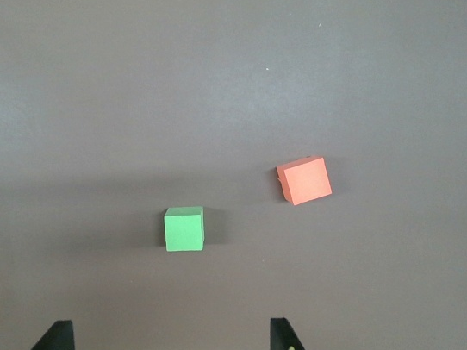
Distance from the fingertips to the orange block located at <302, 177>: forty centimetres.
From the end effector fingertips to the green cube located at <184, 222> it is thirty-seven centimetres.
